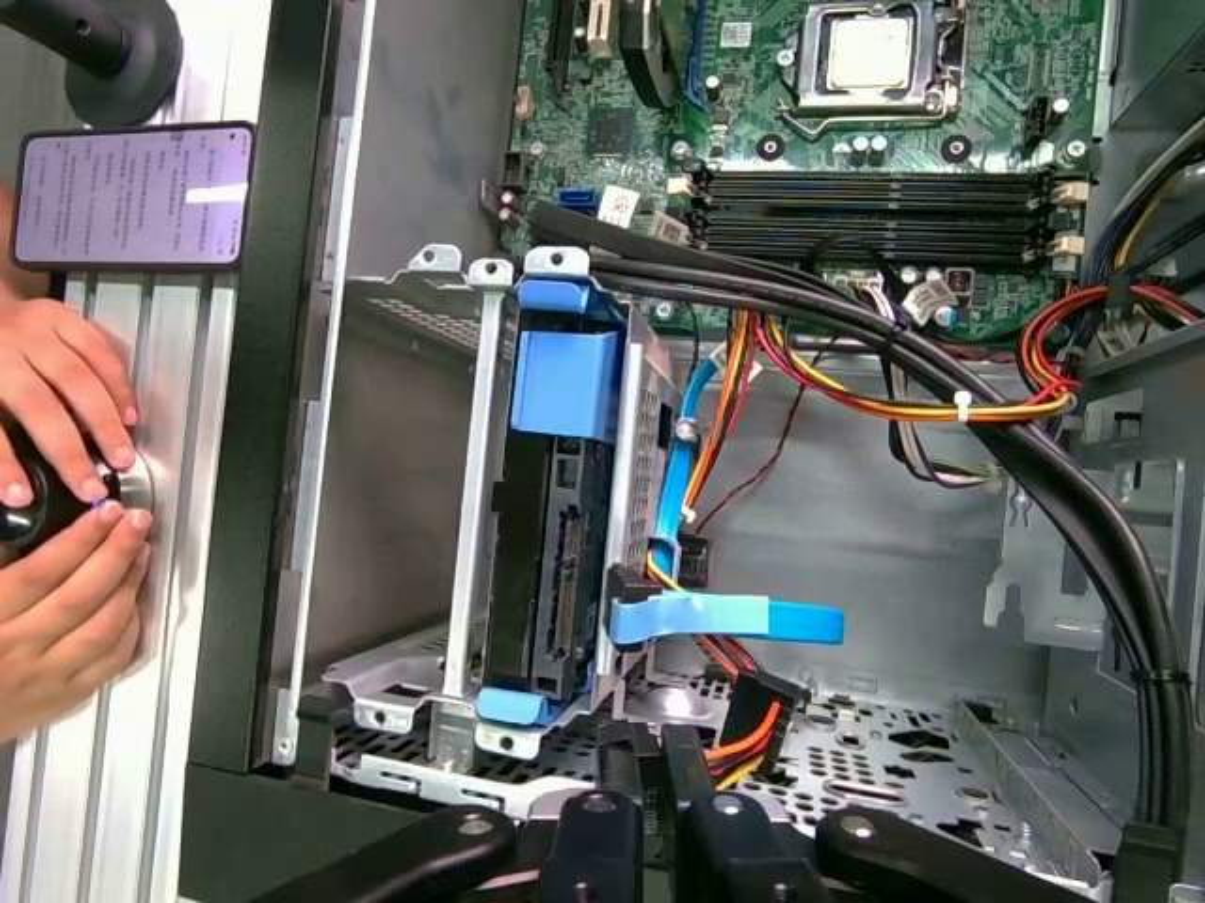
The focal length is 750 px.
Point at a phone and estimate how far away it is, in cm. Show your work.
Position in the image: (132, 198)
Endpoints: (132, 130), (132, 269)
Size in pixels = 269 - 130 = 139 px
Real size ≈ 7.8 cm
Distance = focal length · real size / size in pixels = 750 · 7.8 / 139 = 42.1 cm
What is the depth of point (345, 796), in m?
0.182
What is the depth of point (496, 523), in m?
0.200
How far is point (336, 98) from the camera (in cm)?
19.6
